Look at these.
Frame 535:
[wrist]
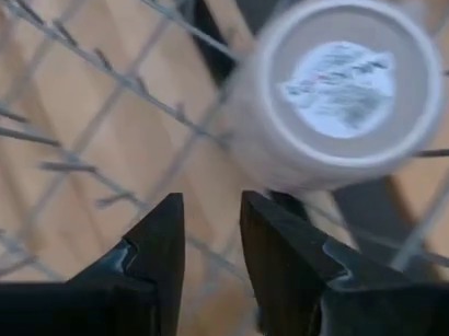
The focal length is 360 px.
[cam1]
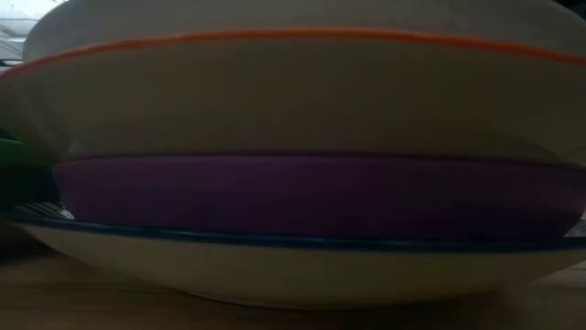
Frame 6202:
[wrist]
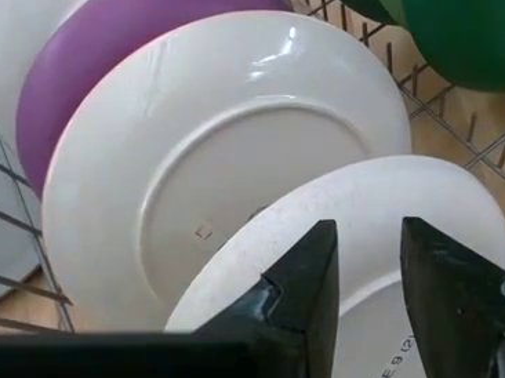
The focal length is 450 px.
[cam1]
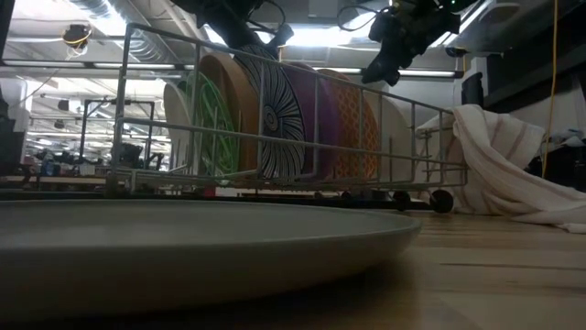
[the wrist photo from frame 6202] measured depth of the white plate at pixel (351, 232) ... 0.17 m
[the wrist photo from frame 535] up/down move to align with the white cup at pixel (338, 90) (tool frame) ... up 0.03 m
